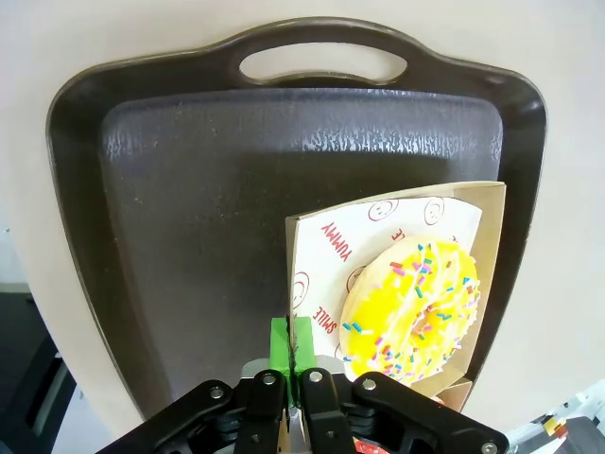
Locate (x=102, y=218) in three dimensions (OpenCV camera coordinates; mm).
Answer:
(-114, -7, 174)

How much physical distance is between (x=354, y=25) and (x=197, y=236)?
0.14 meters

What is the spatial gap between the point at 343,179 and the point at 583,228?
253mm

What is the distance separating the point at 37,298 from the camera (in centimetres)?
19.3

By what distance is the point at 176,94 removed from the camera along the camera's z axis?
6.17 inches

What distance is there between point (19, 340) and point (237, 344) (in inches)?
40.47

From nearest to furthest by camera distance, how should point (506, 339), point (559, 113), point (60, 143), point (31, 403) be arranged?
point (60, 143), point (559, 113), point (506, 339), point (31, 403)

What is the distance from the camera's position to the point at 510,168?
19.9cm

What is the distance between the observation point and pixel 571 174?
0.22 metres

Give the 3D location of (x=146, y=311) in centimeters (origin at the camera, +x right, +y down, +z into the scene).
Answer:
(-10.3, 5.3, 20.8)

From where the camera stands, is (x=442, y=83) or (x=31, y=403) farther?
(x=31, y=403)

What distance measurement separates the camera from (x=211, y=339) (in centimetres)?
22.4

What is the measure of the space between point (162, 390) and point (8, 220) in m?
0.17

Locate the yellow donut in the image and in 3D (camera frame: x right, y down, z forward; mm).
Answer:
[417,306], at (55, 36, 153)

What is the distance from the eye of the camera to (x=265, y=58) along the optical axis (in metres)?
0.15

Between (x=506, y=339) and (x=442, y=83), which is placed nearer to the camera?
(x=442, y=83)

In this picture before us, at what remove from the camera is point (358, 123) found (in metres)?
0.18

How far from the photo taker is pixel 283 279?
0.697 feet
